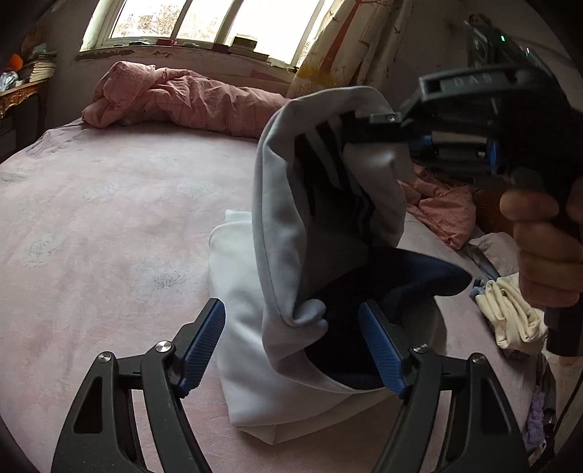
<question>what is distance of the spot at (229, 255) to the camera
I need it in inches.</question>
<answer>8.4</answer>
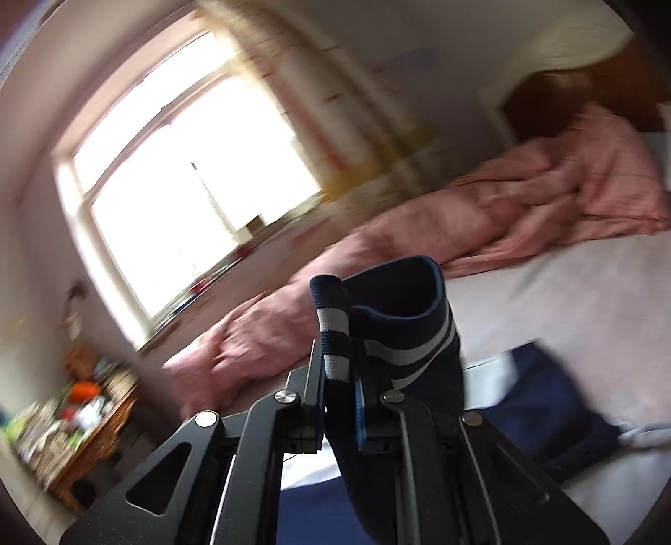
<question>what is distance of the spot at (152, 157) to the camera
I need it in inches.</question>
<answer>40.9</answer>
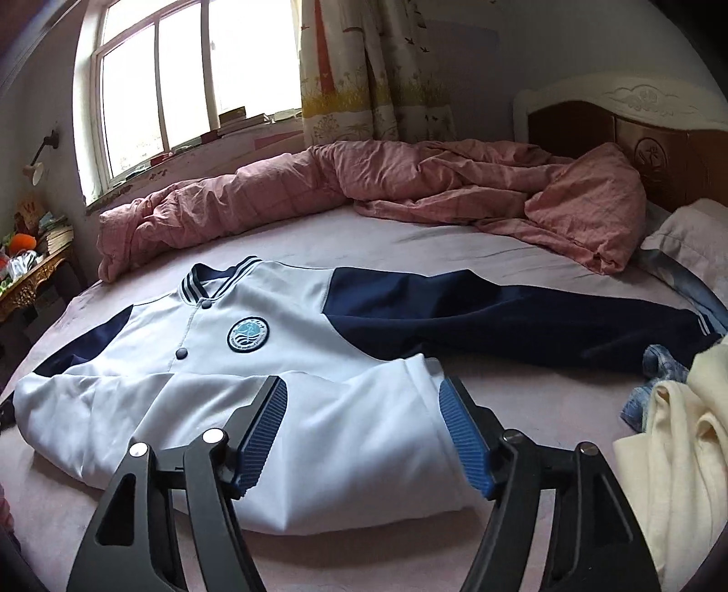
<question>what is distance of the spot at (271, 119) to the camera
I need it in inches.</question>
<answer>36.2</answer>
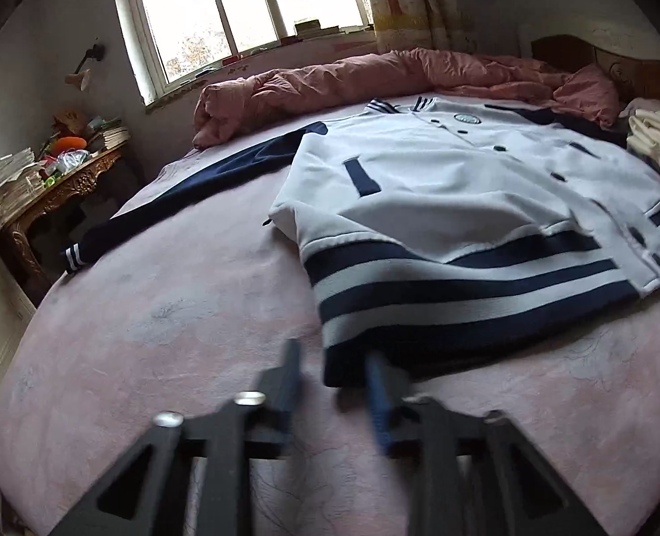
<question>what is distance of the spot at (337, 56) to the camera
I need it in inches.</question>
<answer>40.6</answer>
